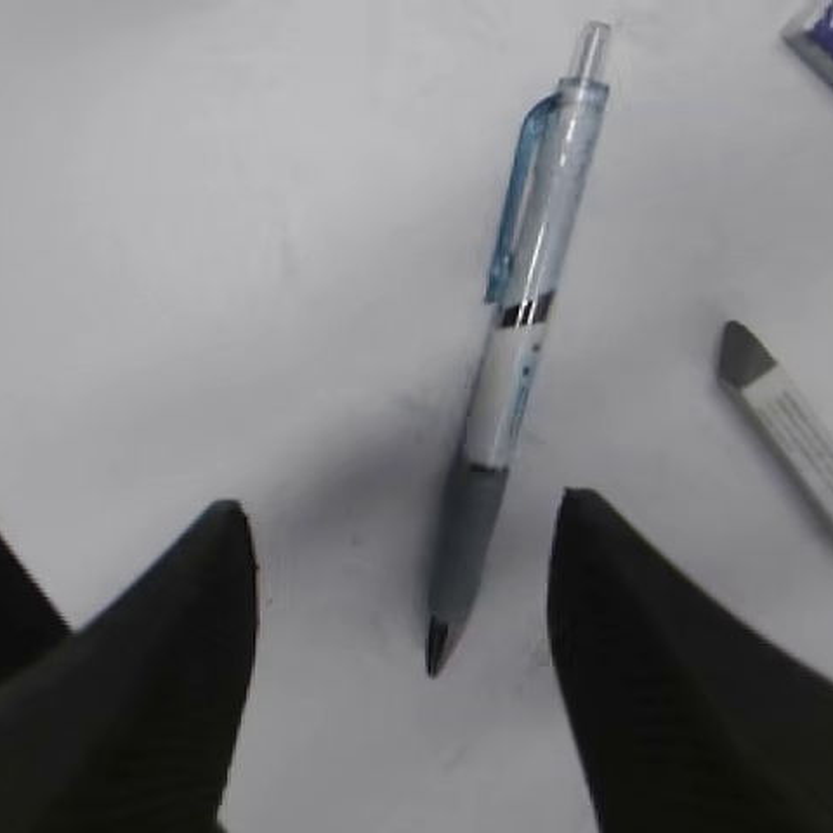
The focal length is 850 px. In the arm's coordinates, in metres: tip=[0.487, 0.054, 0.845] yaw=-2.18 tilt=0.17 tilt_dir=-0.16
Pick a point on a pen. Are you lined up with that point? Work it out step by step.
Pen: pixel (518, 339)
Spot straight below the gripper: (423, 419)
Error right in the image ≈ 0.019 m
Error up in the image ≈ 0.020 m
Image right, in the arm's axes = (cos(yaw), sin(yaw)) = (cos(-2.18), sin(-2.18)) = (-0.572, -0.820)
Image up, in the arm's axes = (-sin(yaw), cos(yaw)) = (0.820, -0.572)
Move = error right * image right + error up * image up = 0.019 * (-0.572, -0.820) + 0.020 * (0.820, -0.572) = (0.006, -0.027) m
Goal = tip + move = (0.487, 0.054) + (0.006, -0.027) = (0.493, 0.027) m
Length of the move = sqrt(0.006^2 + (-0.027)^2) = 0.028 m
Lined up (within 0.02 m)? 0.028 >= 0.02, so no
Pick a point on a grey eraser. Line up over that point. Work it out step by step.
Grey eraser: pixel (809, 455)
Spot straight below the gripper: (423, 419)
Error right in the image ≈ 0.082 m
Error up in the image ≈ -0.005 m
Image right, in the arm's axes = (cos(yaw), sin(yaw)) = (cos(-2.18), sin(-2.18)) = (-0.572, -0.820)
Image up, in the arm's axes = (-sin(yaw), cos(yaw)) = (0.820, -0.572)
Move = error right * image right + error up * image up = 0.082 * (-0.572, -0.820) + (-0.005) * (0.820, -0.572) = (-0.051, -0.064) m
Goal = tip + move = (0.487, 0.054) + (-0.051, -0.064) = (0.436, -0.010) m
Length of the move = sqrt((-0.051)^2 + (-0.064)^2) = 0.082 m
Lined up already (within 0.02 m)? 0.082 >= 0.02, so no
